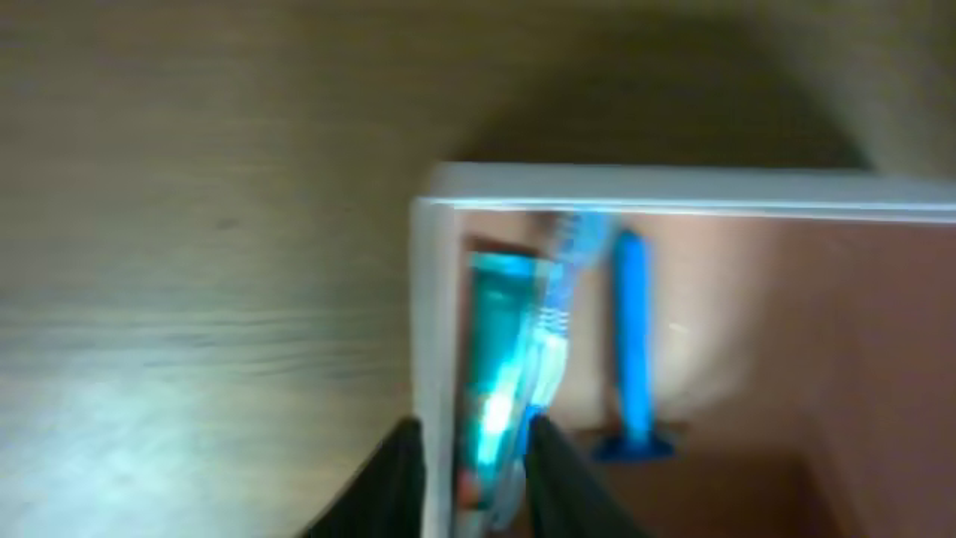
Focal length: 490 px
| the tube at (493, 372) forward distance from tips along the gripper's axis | 10.6 centimeters |
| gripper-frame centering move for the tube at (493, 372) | right by 0.7 centimeters, down by 6.6 centimeters |
